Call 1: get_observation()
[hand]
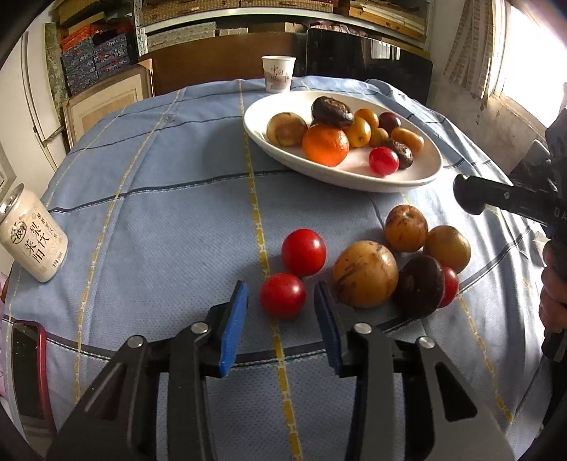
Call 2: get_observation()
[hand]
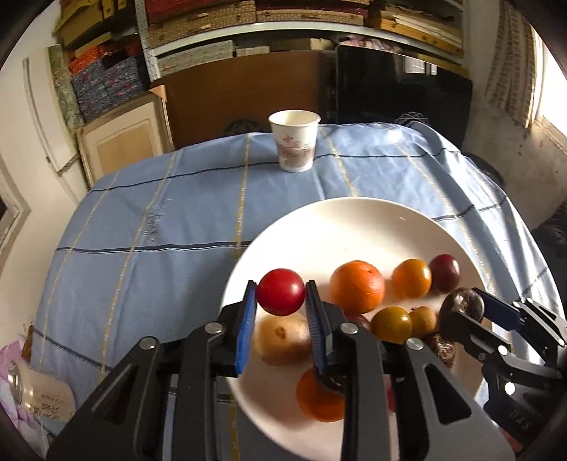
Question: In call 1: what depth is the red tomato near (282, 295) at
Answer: 11.7 centimetres.

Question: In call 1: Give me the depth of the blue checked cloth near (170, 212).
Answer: 18.0 centimetres.

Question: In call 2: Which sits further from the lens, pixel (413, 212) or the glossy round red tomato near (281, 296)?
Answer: Pixel (413, 212).

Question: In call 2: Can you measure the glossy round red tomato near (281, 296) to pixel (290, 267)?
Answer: 9.9 centimetres.

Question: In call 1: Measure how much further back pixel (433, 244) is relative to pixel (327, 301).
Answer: 4.6 centimetres.

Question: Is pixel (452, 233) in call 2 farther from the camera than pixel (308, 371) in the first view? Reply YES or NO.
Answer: YES.

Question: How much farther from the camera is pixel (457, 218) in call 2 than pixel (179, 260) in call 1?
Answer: 9.6 centimetres.

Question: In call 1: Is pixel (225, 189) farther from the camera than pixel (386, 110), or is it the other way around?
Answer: Pixel (386, 110).

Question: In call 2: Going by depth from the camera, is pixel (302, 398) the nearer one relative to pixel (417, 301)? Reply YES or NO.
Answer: YES.

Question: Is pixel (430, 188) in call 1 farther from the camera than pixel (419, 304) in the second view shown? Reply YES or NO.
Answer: YES.

